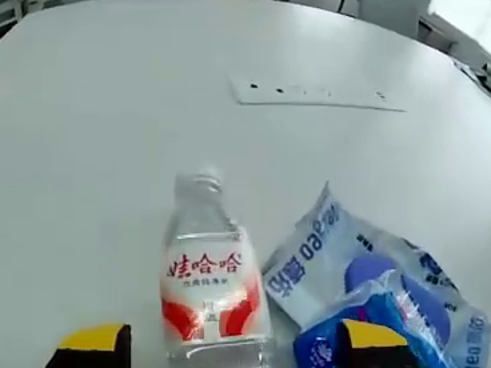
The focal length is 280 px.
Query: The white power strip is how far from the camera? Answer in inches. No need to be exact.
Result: Around 13 inches.
